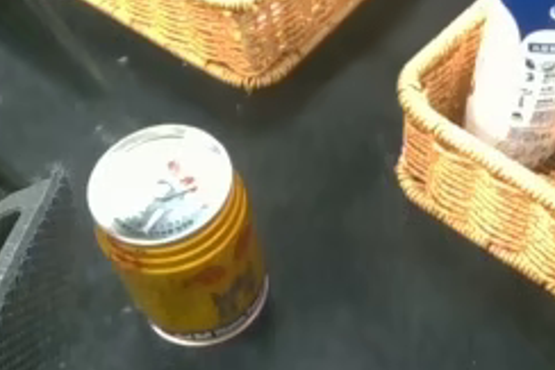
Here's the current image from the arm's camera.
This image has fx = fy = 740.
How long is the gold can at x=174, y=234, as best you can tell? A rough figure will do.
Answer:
0.11 metres
